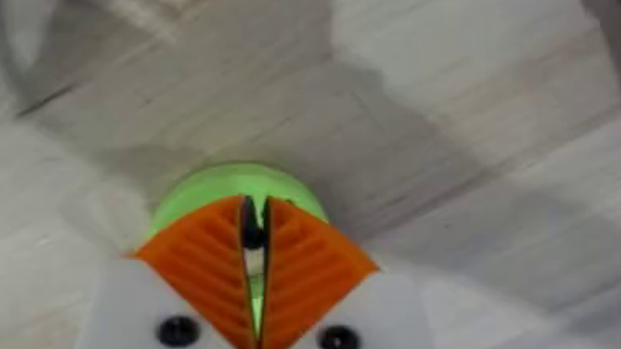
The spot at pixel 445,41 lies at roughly 263 mm from the camera.
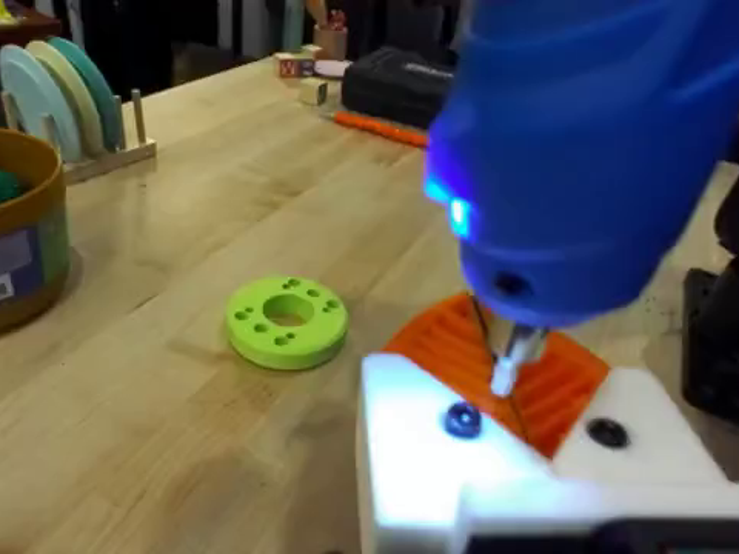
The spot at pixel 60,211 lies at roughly 376 mm from the camera.
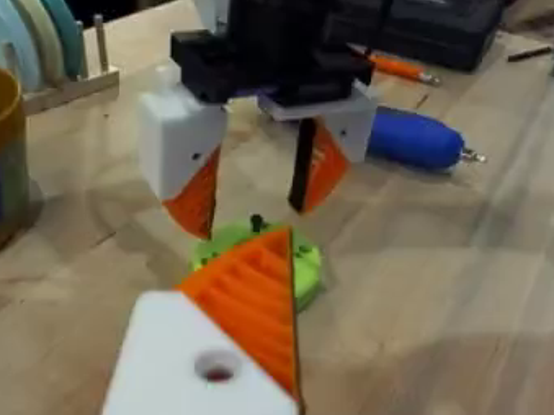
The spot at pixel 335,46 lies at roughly 346 mm from the camera.
